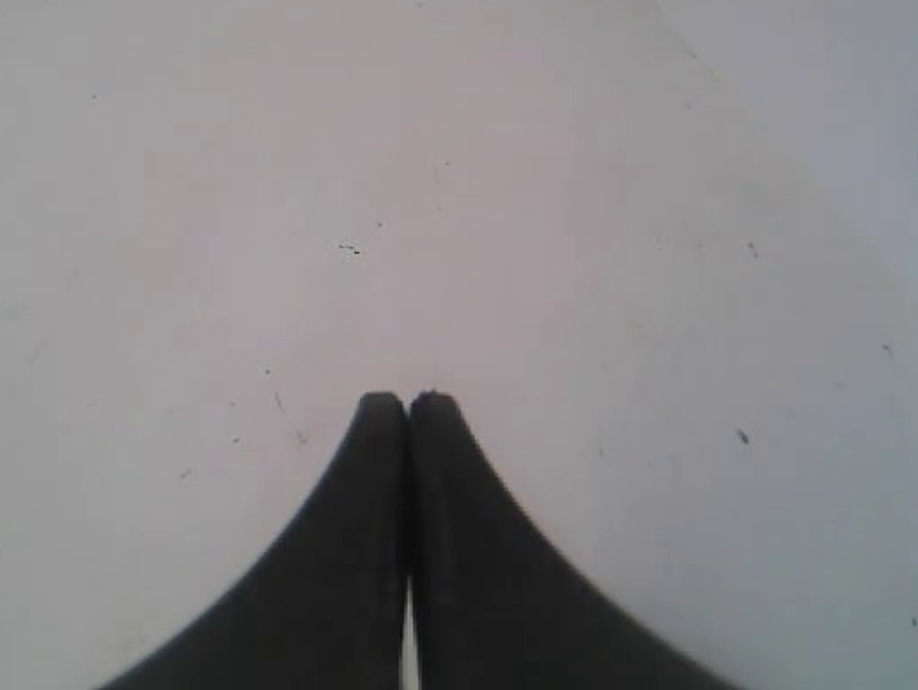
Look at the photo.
Range to the paper seen at <842, 105>?

approx. 32.8 centimetres

From the jaws, how far left or right is the paper seen at <842, 105>?

right 16.4 centimetres

